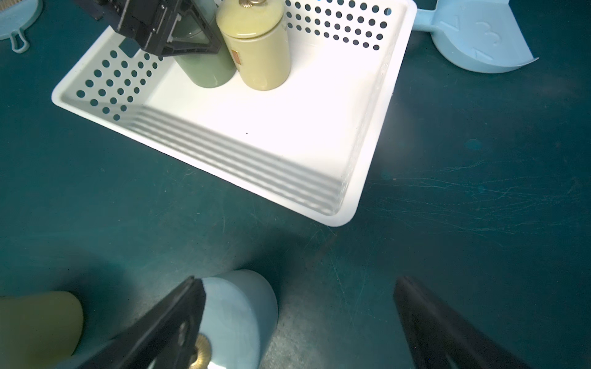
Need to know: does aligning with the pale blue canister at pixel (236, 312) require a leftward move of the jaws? yes
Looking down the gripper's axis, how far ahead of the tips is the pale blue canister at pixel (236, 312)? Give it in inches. 1 inch more.
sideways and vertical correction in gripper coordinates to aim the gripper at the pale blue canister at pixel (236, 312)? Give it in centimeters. Aligning the claw with the pale blue canister at pixel (236, 312) in the tool frame takes 4 centimeters to the left and 6 centimeters down.
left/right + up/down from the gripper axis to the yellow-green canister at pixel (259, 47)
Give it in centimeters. Move 4 centimeters to the left and 11 centimeters up.
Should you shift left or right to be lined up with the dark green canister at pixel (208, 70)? That's left.
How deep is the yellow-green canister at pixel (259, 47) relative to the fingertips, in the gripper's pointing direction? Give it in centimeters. Roughly 22 centimeters.
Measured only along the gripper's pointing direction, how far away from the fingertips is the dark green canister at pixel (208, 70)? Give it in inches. 10 inches ahead.
